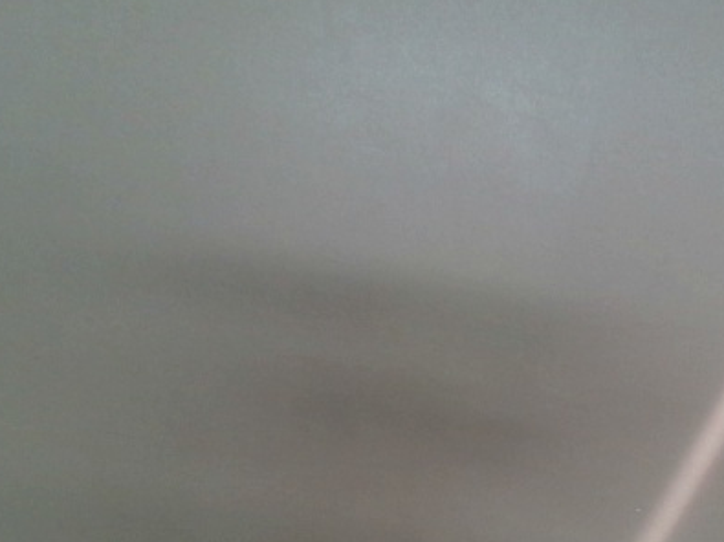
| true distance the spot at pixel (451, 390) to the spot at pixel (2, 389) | 33 centimetres. |
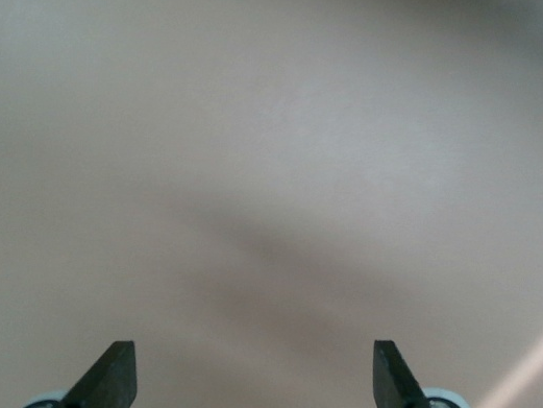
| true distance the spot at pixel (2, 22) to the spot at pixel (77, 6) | 10 centimetres. |
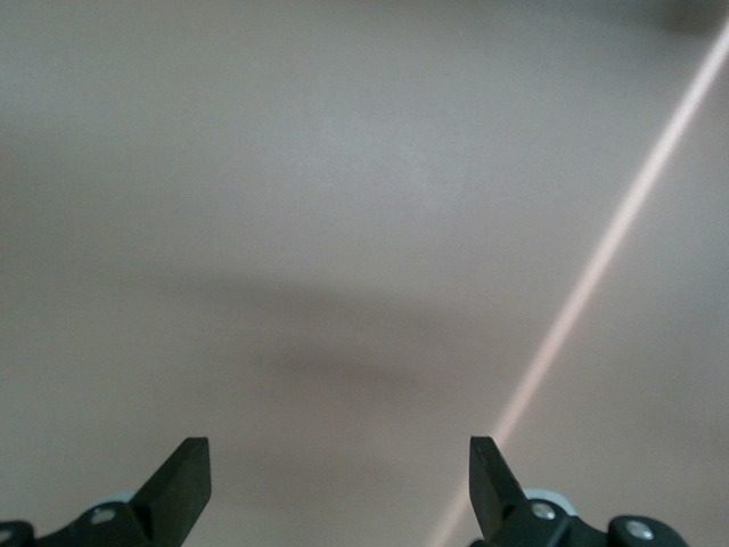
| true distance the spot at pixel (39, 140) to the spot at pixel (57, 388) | 29 centimetres. |
